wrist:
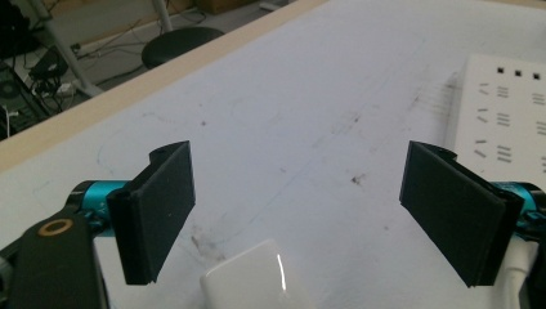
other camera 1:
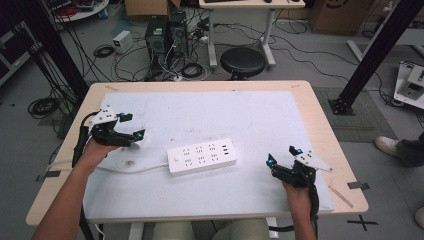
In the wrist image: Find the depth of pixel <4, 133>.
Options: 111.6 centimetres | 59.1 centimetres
111.6 centimetres

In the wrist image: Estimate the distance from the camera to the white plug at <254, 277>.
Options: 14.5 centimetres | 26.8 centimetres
14.5 centimetres

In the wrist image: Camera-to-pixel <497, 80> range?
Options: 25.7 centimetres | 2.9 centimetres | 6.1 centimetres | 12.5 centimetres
25.7 centimetres

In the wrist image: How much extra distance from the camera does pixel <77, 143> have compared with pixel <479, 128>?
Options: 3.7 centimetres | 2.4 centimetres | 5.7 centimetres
5.7 centimetres

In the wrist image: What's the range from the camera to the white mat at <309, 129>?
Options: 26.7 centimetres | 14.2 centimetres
26.7 centimetres

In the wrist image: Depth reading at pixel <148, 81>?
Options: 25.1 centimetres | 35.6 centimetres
35.6 centimetres

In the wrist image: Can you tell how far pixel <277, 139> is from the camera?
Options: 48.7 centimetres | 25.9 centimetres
25.9 centimetres

